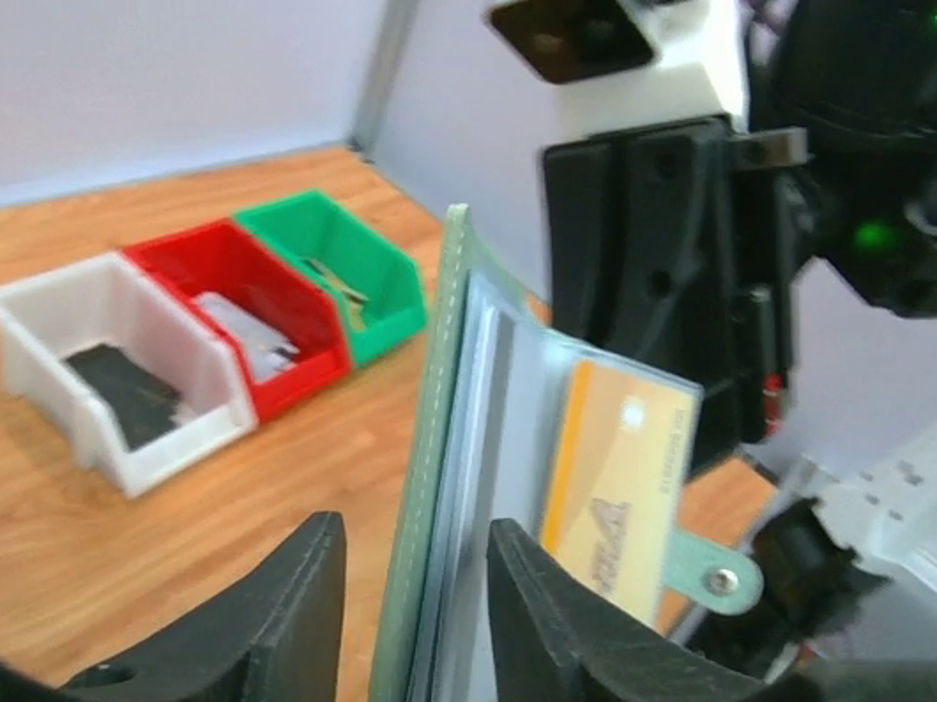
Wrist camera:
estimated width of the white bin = 0.128 m
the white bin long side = 0.188 m
